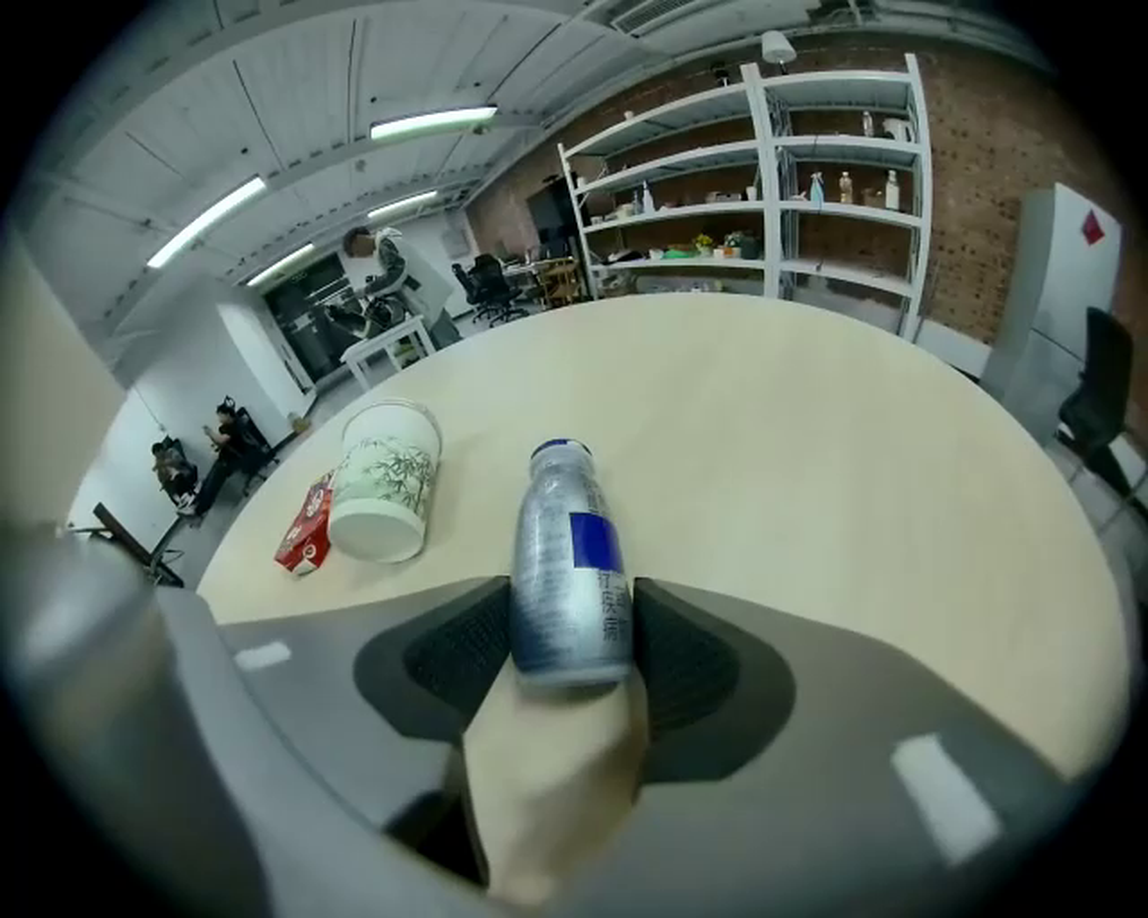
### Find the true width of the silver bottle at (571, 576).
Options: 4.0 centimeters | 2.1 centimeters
4.0 centimeters

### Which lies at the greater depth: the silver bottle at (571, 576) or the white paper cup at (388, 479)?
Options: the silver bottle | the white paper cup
the white paper cup

